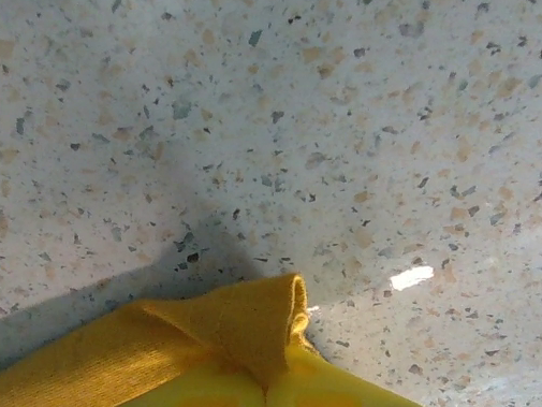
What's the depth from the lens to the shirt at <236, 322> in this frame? 8.7 cm
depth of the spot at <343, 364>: 10.8 cm
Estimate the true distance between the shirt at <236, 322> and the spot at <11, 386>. 6.3 cm
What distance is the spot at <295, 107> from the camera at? 8.5 cm
